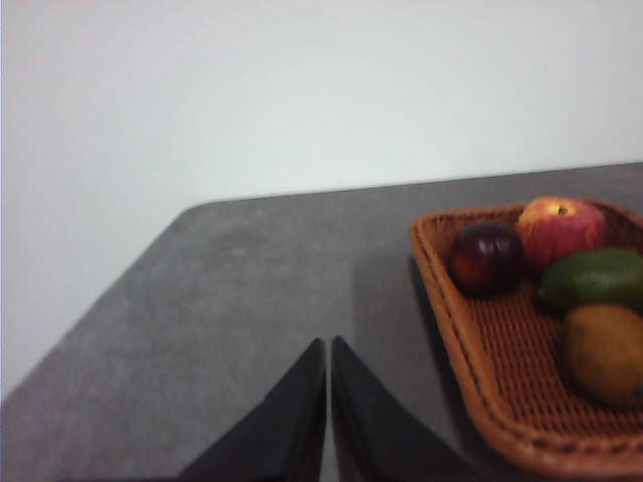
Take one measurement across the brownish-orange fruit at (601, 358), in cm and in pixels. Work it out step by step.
Physical size ≈ 6.1 cm
Edges: (601, 304), (601, 401)
Size in pixels = 401 - 304 = 97 px
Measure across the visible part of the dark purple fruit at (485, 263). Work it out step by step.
Physical size ≈ 6.1 cm
Edges: (478, 222), (491, 293)
Size in pixels = √((491 - 478)² + (293 - 222)²) = 72 px
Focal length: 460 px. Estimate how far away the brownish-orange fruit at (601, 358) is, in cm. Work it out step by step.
Distance = focal length · physical size / size in pixels = 460 · 6.1 / 97 = 28.9 cm
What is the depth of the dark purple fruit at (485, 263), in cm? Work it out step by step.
Distance = focal length · physical size / size in pixels = 460 · 6.1 / 72 = 39.0 cm
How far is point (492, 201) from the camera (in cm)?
63.5
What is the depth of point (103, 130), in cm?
70.5
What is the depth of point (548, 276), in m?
0.352
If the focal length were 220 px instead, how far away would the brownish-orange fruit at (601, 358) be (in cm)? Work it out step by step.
Distance = focal length · physical size / size in pixels = 220 · 6.1 / 97 = 13.8 cm
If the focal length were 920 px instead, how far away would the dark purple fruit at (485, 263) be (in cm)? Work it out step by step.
Distance = focal length · physical size / size in pixels = 920 · 6.1 / 72 = 77.9 cm
